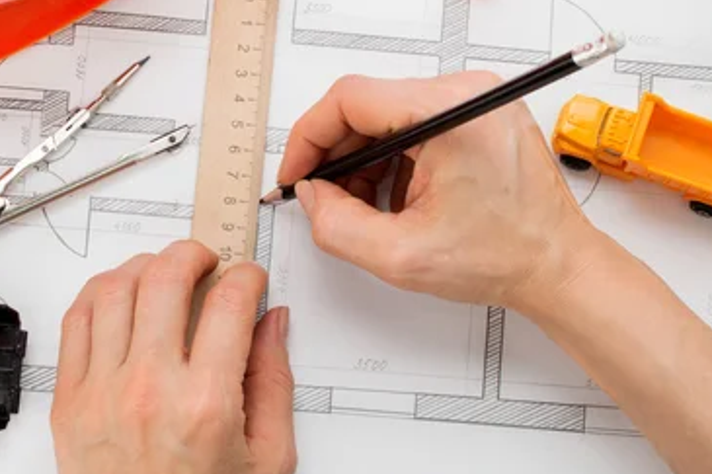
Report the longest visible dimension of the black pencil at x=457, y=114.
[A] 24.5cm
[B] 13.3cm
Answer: [B] 13.3cm
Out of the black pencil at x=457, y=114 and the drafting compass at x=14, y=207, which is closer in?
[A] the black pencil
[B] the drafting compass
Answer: [A] the black pencil
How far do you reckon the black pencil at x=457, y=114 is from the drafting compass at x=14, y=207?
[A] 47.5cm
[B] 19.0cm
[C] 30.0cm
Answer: [B] 19.0cm
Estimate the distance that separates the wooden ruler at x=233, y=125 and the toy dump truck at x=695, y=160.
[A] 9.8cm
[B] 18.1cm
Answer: [B] 18.1cm
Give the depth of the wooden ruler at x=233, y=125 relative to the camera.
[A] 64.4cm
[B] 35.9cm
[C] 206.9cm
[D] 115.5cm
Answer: [A] 64.4cm
